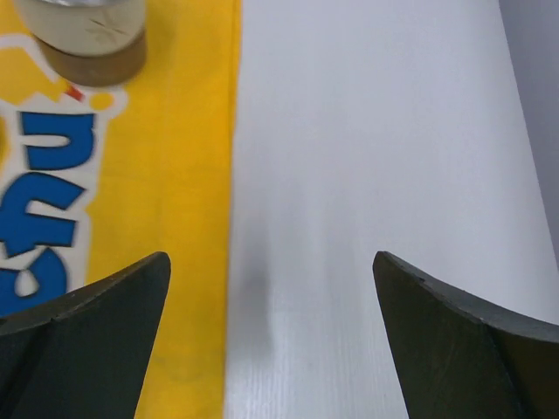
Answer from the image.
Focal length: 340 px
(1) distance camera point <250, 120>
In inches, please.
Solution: Approximately 10.7 in.
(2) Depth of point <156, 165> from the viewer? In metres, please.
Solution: Around 0.239 m.
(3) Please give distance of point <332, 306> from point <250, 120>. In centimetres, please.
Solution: roughly 15.6 cm
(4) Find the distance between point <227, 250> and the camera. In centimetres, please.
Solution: I'd say 23.7 cm.
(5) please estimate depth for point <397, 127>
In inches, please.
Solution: 12.3 in.
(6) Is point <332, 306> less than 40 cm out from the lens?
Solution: yes
